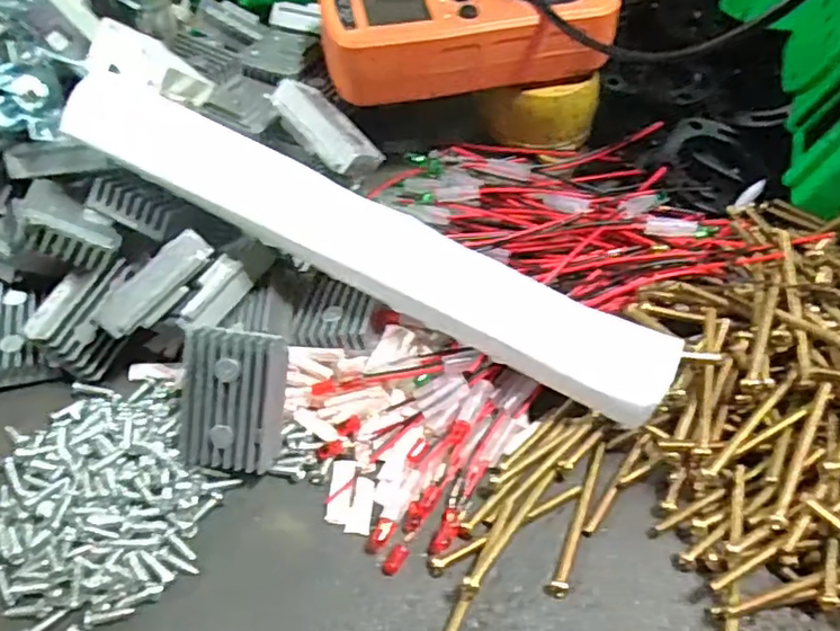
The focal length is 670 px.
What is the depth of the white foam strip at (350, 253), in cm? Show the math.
Opposite edges: (68, 108), (668, 390)
True span ~ 23.1 cm
Span in pixels = sqrt((668 - 68)**2 + (390 - 108)**2) = 663 px
Depth = focal length * true span / span in pixels = 670 * 23.1 / 663 = 23.3 cm
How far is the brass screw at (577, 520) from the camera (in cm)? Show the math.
Opposite edges: (604, 442), (554, 596)
True span ~ 5.4 cm
Span in pixels = sqrt((604 - 554)**2 + (596 - 442)**2) = 162 px
Depth = focal length * true span / span in pixels = 670 * 5.4 / 162 = 22.3 cm
